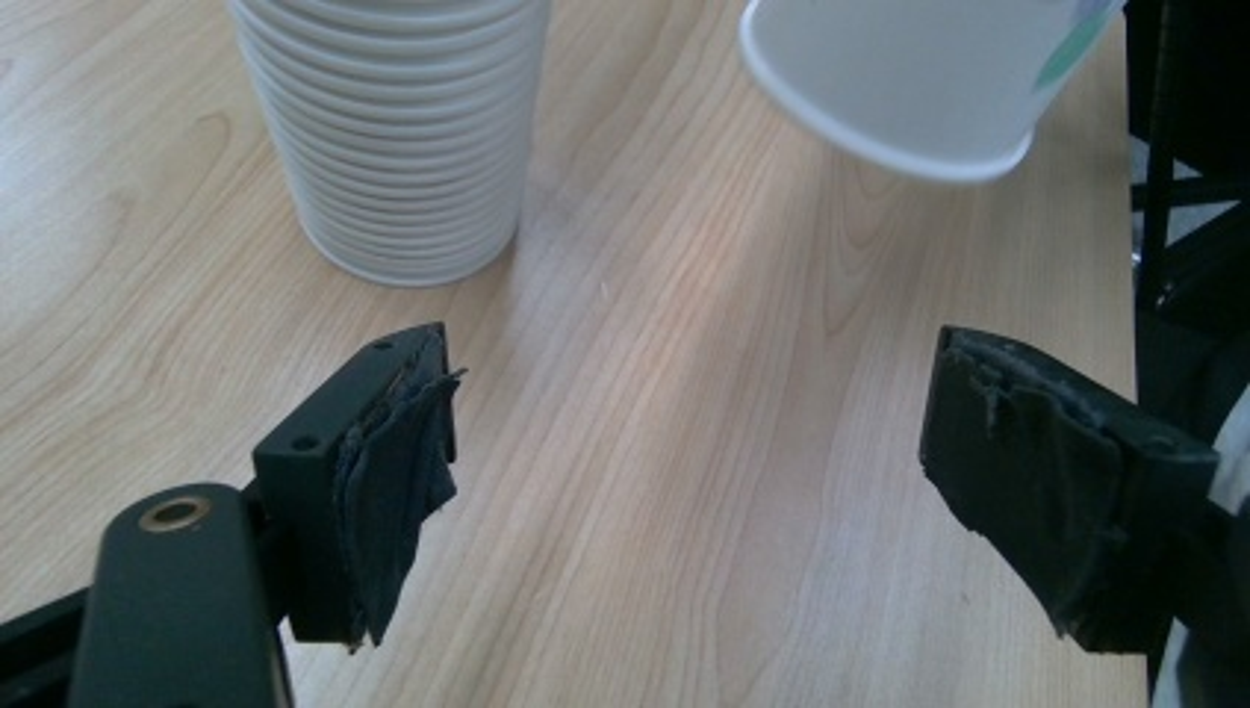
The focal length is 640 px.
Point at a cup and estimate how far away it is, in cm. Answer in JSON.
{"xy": [393, 81], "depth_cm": 13.4}
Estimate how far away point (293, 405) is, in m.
0.177
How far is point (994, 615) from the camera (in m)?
0.196
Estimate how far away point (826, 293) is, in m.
0.240
